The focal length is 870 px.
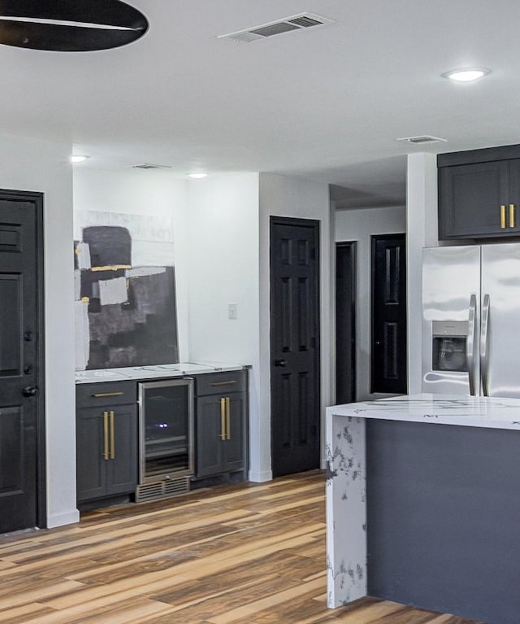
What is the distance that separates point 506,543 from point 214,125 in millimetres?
2770

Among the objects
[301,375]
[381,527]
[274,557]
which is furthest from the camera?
[301,375]

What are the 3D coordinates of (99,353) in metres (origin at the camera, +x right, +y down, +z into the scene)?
(-1.21, 0.31, 6.53)

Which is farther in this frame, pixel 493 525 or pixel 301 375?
pixel 301 375

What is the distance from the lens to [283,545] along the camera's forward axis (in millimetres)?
4918

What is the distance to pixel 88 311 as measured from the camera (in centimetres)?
647

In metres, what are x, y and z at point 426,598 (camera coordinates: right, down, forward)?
(0.73, 1.25, 3.78)

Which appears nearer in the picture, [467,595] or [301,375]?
[467,595]

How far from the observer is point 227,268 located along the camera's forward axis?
6.98 metres

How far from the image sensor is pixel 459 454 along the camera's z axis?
367 centimetres

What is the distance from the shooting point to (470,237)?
19.0 feet

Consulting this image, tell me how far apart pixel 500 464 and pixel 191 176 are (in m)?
4.13

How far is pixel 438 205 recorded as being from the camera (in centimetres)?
595

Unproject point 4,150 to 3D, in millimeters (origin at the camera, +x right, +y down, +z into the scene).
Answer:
(-1540, -975, 5215)

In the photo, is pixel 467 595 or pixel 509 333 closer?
pixel 467 595

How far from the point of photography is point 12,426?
5230mm

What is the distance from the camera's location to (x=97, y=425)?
19.3 ft

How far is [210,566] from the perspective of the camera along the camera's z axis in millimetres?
4504

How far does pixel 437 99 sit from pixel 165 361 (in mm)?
3490

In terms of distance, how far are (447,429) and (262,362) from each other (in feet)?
10.6

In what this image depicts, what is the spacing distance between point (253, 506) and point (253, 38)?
3.58 m

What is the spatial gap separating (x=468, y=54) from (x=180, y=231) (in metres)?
3.98

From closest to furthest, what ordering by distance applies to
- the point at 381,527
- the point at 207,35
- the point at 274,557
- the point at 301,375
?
the point at 207,35, the point at 381,527, the point at 274,557, the point at 301,375
